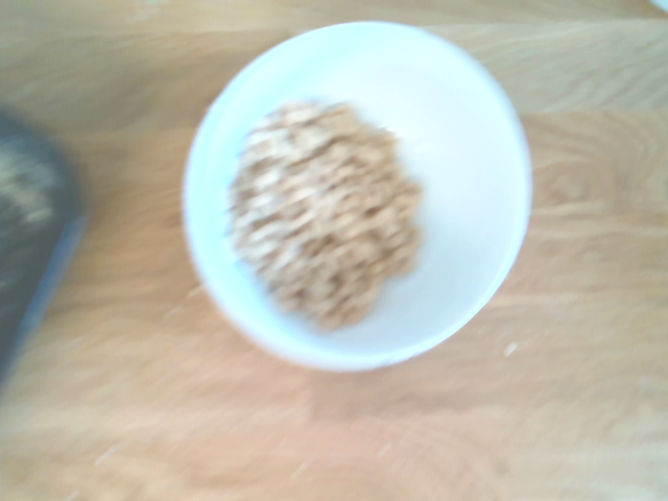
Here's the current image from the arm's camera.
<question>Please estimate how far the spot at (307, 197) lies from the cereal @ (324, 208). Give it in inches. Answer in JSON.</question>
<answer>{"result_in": 0.4}</answer>
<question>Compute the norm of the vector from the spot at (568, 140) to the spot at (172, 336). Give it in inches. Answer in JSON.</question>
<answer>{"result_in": 9.1}</answer>
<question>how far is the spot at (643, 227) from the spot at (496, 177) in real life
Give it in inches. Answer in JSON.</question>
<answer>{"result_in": 3.8}</answer>
